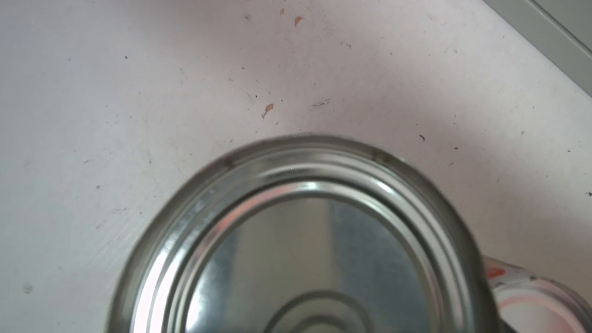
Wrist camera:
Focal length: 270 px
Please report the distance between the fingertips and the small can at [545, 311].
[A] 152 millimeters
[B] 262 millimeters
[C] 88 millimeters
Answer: [C] 88 millimeters
